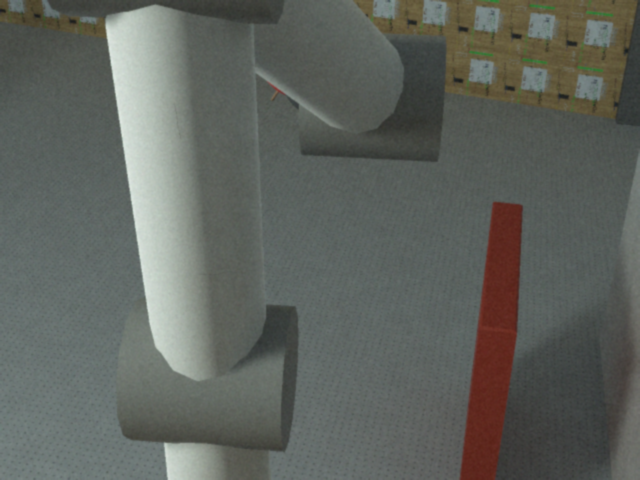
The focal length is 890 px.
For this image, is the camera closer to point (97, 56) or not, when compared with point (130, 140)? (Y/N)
N.
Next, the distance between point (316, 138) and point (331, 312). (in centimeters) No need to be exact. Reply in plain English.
Taking depth into account, point (316, 138) and point (331, 312) are 176 centimetres apart.
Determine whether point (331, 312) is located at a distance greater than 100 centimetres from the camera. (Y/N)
Y.
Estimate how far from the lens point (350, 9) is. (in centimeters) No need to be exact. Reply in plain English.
Point (350, 9) appears at a camera distance of 45 centimetres.
